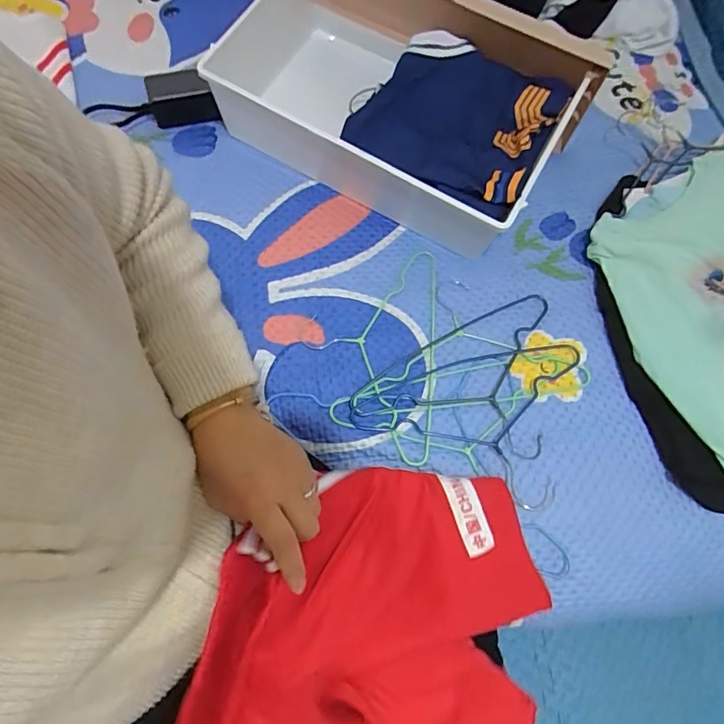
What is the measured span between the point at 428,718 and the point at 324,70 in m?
0.914

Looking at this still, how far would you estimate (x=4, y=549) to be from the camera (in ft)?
0.575

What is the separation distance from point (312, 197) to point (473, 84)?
247 millimetres

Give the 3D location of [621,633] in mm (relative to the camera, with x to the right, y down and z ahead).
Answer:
(467, 489, 874)

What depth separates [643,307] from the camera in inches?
23.74

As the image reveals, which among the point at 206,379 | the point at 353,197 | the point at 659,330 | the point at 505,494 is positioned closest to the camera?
the point at 206,379

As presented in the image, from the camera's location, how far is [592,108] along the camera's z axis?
0.689 m

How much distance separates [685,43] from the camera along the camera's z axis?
0.739m

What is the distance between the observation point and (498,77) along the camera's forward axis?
612 mm

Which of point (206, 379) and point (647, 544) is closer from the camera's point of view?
point (206, 379)

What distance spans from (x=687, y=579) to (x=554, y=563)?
15.2 centimetres

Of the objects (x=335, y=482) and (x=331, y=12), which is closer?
(x=335, y=482)

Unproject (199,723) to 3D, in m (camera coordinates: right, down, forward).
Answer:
(-0.108, 0.239, 0.322)

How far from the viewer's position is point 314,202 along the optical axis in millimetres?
668

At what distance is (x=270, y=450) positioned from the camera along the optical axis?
367 mm

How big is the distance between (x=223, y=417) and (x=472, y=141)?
18.04 inches

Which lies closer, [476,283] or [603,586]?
[603,586]

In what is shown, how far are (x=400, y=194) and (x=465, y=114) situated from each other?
0.125 metres

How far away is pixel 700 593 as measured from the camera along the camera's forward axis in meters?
0.542

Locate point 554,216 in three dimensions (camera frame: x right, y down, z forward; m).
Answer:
(0.267, -0.201, 0.671)

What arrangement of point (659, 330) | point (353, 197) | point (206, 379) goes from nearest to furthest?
1. point (206, 379)
2. point (659, 330)
3. point (353, 197)

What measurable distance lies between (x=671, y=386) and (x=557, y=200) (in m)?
0.289

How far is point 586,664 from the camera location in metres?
0.876
